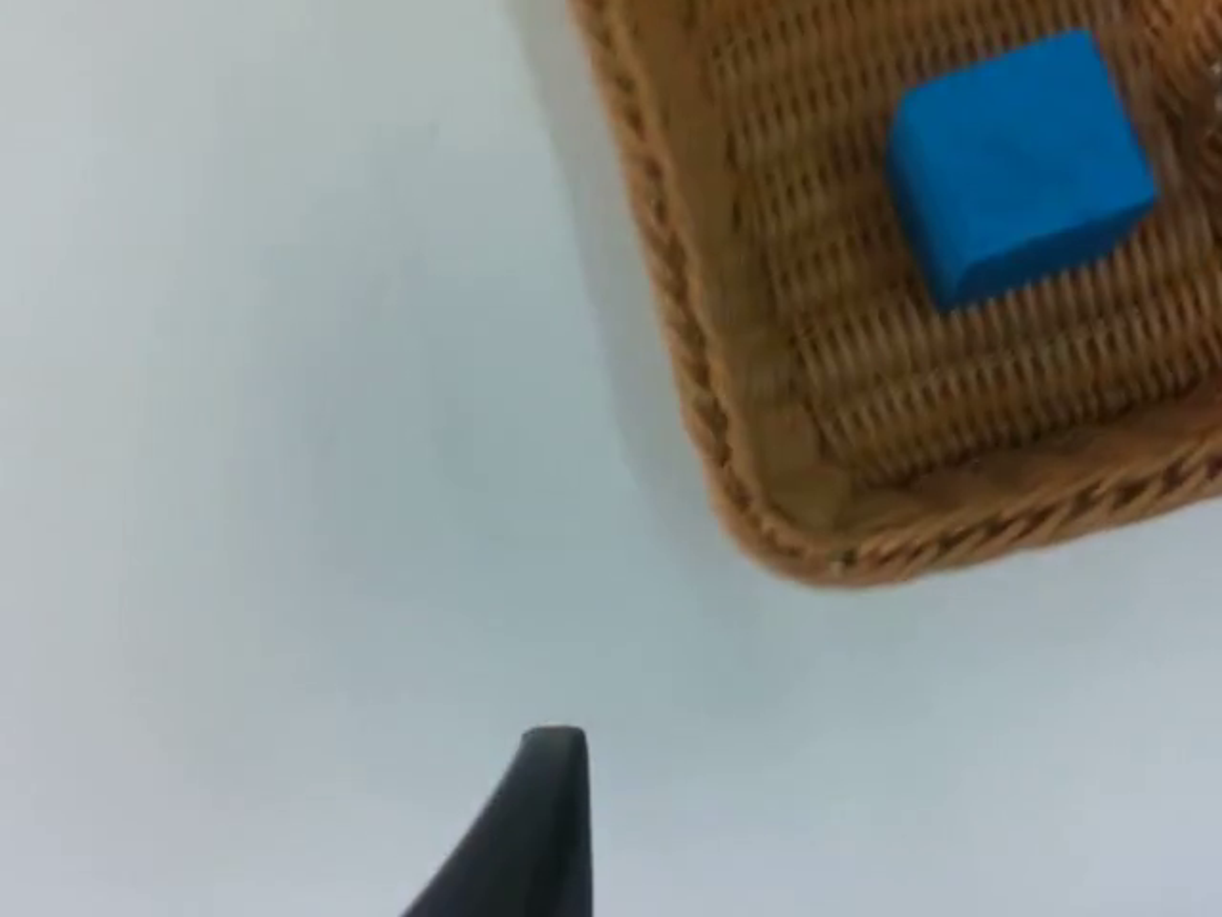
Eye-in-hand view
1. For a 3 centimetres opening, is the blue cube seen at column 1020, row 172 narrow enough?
Nope.
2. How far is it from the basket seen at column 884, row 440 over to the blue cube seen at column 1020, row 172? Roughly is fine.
9 centimetres.
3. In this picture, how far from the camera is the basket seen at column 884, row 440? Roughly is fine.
35 centimetres.
